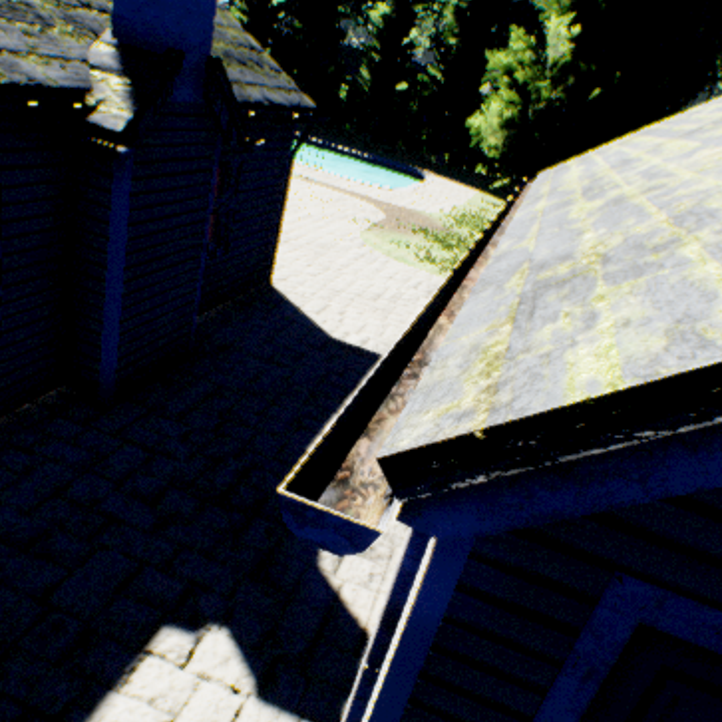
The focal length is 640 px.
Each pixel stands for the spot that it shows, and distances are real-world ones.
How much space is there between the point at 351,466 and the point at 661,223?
1933 mm

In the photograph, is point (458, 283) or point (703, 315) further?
point (458, 283)

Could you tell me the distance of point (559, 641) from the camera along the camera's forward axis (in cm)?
233

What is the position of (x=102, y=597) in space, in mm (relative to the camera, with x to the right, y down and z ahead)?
(-2136, 1976, 5212)

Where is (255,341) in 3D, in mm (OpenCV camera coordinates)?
(-1728, -293, 10618)

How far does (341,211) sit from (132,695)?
18937mm

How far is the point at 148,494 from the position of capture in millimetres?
6520

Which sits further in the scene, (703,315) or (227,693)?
(227,693)

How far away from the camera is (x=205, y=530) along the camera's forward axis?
20.5ft

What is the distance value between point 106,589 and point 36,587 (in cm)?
53

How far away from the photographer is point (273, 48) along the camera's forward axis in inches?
1767

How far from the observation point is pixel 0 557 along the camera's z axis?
5348 millimetres

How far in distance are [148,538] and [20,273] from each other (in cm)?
307

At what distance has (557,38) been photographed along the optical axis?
1236 inches

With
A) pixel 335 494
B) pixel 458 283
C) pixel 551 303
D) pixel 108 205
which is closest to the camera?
pixel 335 494

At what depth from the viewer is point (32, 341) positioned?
7.21m

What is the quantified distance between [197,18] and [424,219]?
1788cm

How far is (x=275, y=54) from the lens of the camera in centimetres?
4372

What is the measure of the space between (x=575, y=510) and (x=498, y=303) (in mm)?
1312

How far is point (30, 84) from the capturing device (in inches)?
228

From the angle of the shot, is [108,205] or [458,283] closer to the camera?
[458,283]

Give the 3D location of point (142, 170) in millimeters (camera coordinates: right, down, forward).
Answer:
(-2362, -2044, 7112)

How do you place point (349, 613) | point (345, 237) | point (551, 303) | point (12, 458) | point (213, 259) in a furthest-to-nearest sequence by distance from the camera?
point (345, 237) → point (213, 259) → point (12, 458) → point (349, 613) → point (551, 303)
